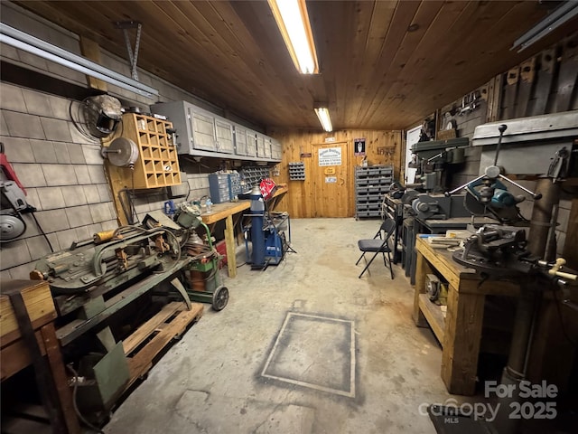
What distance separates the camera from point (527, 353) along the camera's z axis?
1016mm

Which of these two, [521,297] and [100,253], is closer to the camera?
[521,297]

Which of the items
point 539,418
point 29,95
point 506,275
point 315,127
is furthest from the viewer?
point 315,127

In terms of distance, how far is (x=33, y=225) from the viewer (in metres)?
1.57

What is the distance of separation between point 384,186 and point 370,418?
5.32 meters

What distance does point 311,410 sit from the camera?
1380 millimetres

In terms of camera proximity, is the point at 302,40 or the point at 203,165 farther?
the point at 203,165

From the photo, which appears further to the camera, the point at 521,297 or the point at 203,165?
the point at 203,165

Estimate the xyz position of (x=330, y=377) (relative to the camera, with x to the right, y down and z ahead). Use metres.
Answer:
(0.30, 1.15, 1.59)

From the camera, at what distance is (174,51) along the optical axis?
2.05 meters

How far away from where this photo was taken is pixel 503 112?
2377 millimetres

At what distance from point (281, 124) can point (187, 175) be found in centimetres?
333

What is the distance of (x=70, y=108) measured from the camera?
5.91 ft

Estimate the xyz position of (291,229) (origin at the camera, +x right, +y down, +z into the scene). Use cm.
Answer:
(6, 31, 572)

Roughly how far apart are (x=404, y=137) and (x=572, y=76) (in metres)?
4.58

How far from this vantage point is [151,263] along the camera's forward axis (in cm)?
187

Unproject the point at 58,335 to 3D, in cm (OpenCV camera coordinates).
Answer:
(-123, 63, 118)

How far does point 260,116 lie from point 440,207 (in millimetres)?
3925

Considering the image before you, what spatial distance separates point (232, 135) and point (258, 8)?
2241 mm

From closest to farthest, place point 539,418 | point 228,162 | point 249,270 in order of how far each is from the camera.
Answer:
point 539,418 → point 249,270 → point 228,162

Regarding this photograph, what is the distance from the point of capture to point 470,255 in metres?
1.10

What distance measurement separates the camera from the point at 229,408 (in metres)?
1.41

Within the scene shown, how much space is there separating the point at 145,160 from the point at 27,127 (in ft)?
2.50
